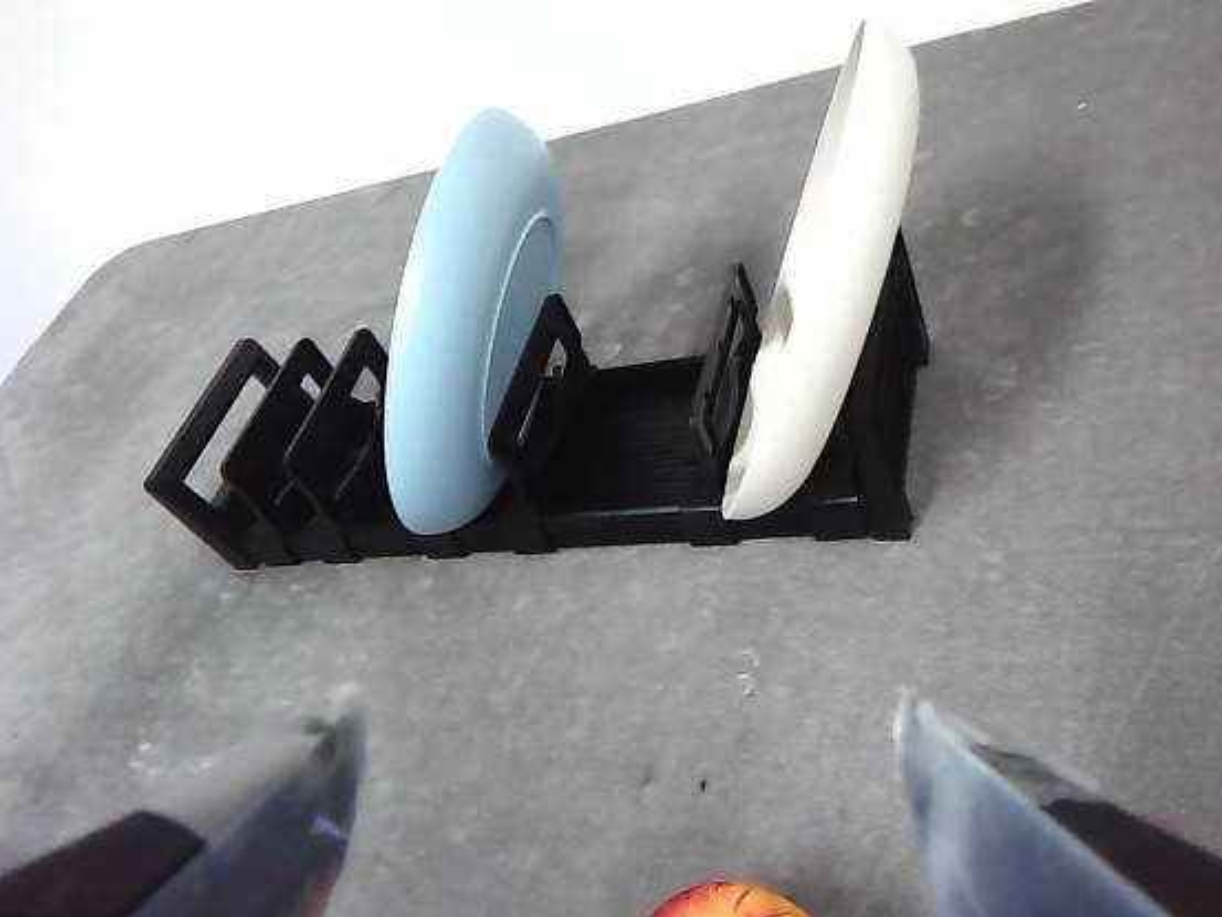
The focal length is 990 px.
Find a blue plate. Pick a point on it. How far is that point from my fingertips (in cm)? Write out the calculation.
Where the fingertips would meet: at (635, 719), depth ≈ 13.4 cm
Blue plate: at (482, 255), depth ≈ 39.4 cm
Ahead = object depth − fingertip depth = 39.4 − 13.4 = 26.0 cm
Right of the fingertips ≈ -6.1 cm
Down from the fingertips ≈ -13.4 cm
Distance = √(ahead² + right² + down²) = √(26.0² + (-6.1)² + (-13.4)²) = 29.9 cm
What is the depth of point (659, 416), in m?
0.537
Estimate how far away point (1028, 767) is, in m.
0.110
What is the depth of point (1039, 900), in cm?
9.8
